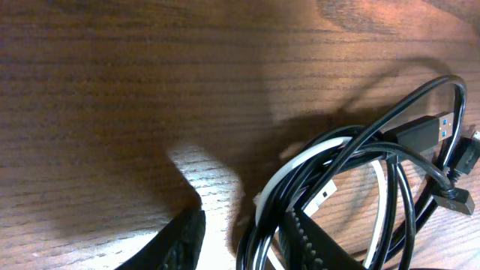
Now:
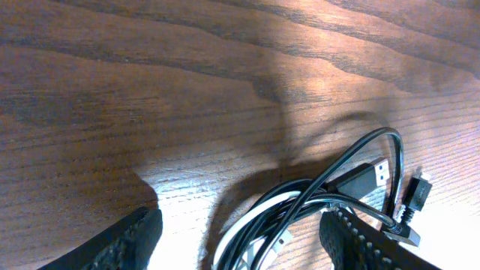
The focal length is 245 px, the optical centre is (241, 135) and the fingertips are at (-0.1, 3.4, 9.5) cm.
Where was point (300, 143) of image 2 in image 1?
[357, 83]
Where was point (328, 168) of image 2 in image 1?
[385, 114]
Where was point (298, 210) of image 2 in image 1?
[347, 159]
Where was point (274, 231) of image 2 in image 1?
[318, 180]
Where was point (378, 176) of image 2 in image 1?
[441, 131]
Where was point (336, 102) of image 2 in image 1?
[404, 38]
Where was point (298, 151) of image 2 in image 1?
[354, 91]
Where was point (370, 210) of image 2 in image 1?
[430, 166]
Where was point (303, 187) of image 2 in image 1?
[355, 133]
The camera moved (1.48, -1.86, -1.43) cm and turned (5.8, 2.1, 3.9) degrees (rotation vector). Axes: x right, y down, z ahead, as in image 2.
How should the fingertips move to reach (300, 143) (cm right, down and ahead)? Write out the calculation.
Match in image 1: (357, 83)
Lens distortion: small
Corrected for the turn = (357, 83) rotated by (-5.8, -2.1, -3.9) degrees = (341, 102)
Parallax in x = 341 − 300 = 41 px
Pixels from centre = 341 − 241 = 100 px
Depth = (focal length × move right − pixels from centre × move ahead) / parallax = (245 × 1.48 − 100 × (-1.43)) / 41 = (362.6 − (-143)) / 41 = 505.6 / 41 = 12.3 cm
Right of the camera = (x − centre x) × depth / focal length = (300 − 241) × 12.3 / 245 = 3.0 cm
Down from the camera = (y − centre y) × depth / focal length = (143 − 135) × 12.3 / 245 = 0.4 cm
From the fingertips = (right, down, depth) − fingertips = (3.0, 0.4, 12.3) − (-0.1, 3.4, 9.5) = (3.1, -3.0, 2.8) cm
If I closed now, would that point be between the fingertips? no
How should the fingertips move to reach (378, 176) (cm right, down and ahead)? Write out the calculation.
Match in image 1: (441, 131)
Lens distortion: small
Corrected for the turn = (441, 131) rotated by (-5.8, -2.1, -3.9) degrees = (427, 143)
Parallax in x = 427 − 378 = 49 px
Pixels from centre = 427 − 241 = 186 px
Depth = (focal length × move right − pixels from centre × move ahead) / parallax = (245 × 1.48 − 186 × (-1.43)) / 49 = (362.6 − (-265.98)) / 49 = 628.58 / 49 = 12.8 cm
Right of the camera = (x − centre x) × depth / focal length = (378 − 241) × 12.8 / 245 = 7.2 cm
Down from the camera = (y − centre y) × depth / focal length = (176 − 135) × 12.8 / 245 = 2.1 cm
From the fingertips = (right, down, depth) − fingertips = (7.2, 2.1, 12.8) − (-0.1, 3.4, 9.5) = (7.3, -1.3, 3.3) cm
If I closed now, would that point be between the fingertips? no
